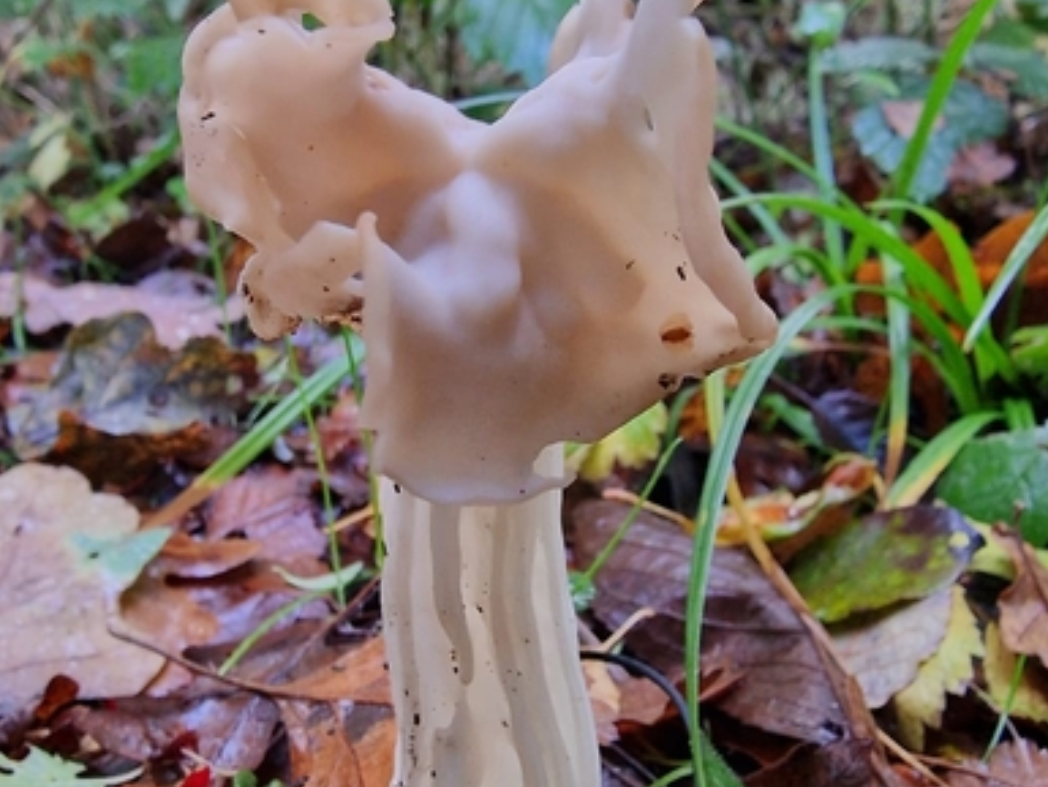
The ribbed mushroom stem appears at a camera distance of 17 centimetres.
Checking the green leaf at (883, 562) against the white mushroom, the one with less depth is the white mushroom.
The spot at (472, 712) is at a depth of 17 centimetres.
